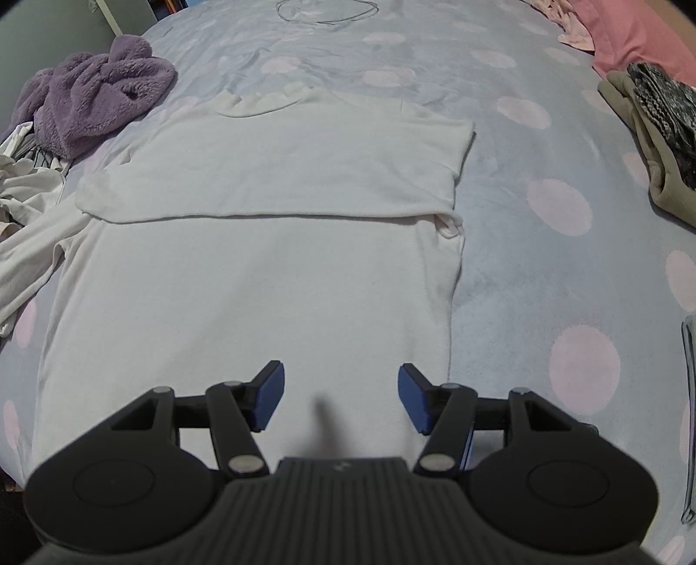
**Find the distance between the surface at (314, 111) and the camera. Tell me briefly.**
The surface at (314, 111) has a depth from the camera of 34.9 cm.

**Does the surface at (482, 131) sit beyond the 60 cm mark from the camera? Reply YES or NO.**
NO

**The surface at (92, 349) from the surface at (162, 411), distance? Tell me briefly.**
Measured point to point, the surface at (92, 349) and the surface at (162, 411) are 28.5 cm apart.

